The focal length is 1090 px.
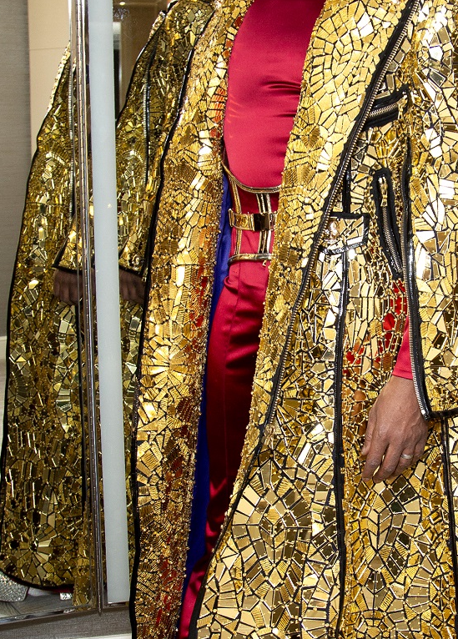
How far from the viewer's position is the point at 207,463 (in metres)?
1.94

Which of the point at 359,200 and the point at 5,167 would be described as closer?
the point at 359,200

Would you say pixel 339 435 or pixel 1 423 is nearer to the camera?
pixel 339 435

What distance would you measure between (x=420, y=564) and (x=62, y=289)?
1.02 meters

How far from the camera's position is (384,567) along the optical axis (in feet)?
5.59

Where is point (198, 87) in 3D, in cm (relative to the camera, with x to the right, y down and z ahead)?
(-5, -38, 180)

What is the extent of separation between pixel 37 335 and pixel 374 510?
94 cm

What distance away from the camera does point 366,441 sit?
5.40ft

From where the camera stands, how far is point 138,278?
2342 mm

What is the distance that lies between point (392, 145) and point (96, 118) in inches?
34.0

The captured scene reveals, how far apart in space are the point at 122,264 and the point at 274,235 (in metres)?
0.72

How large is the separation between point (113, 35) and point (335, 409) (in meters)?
1.02

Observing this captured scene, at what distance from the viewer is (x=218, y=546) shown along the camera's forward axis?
171 cm

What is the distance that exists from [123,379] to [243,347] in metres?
0.64

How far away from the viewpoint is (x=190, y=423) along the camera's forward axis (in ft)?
6.13

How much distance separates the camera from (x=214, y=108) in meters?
1.79

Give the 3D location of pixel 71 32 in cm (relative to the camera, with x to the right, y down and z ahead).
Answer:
(-31, -57, 224)

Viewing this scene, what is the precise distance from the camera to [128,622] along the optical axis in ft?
8.45

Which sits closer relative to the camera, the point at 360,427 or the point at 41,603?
the point at 360,427

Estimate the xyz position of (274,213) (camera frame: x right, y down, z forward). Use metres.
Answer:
(0.07, -0.17, 1.75)

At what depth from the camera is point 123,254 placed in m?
2.35
